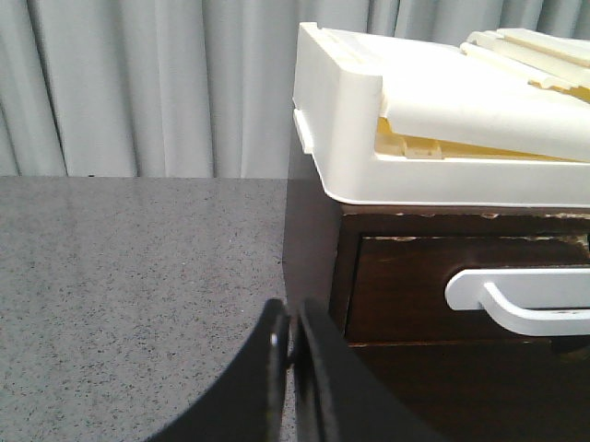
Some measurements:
**I want to know how far the spot at (7, 109) is from the camera. [centimetres] Leave out the unit.**
68.0

**As seen in the photo, which lies farther from the camera: the spot at (181, 396) or the spot at (361, 327)?**
spot at (181, 396)

**Find the depth of the spot at (385, 307). [centimetres] Leave out the unit.**
27.8

**Of the spot at (9, 250) and the spot at (273, 303), which lies nearer to the camera?**
spot at (273, 303)

**From the viewpoint of this shot, is the spot at (151, 373) under 81 cm away?**
Yes.

